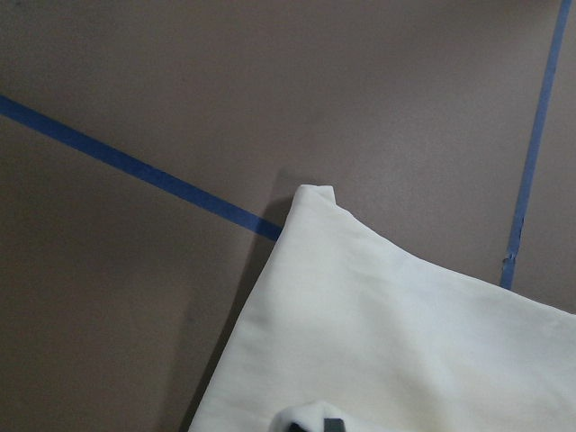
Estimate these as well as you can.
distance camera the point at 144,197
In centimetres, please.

24 centimetres

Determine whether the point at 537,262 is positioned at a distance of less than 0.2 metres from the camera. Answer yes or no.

no

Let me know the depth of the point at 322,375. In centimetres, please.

24 centimetres

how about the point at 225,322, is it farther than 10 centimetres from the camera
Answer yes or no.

yes

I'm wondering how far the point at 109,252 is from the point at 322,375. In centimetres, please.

14 centimetres

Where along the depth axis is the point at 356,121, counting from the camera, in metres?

0.29 metres

